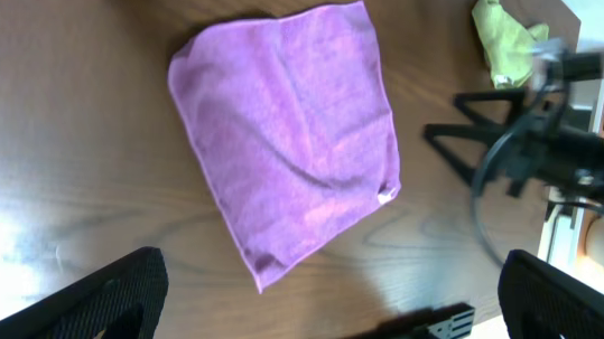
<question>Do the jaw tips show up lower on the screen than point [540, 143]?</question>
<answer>Yes.</answer>
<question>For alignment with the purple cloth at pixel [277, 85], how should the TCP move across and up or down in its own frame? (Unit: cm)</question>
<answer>Move 6.0 centimeters left and 5.9 centimeters down.</answer>
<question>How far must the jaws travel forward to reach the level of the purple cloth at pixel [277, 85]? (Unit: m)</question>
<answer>0.336 meters more.</answer>
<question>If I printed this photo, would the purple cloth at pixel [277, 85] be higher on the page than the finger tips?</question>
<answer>Yes.</answer>
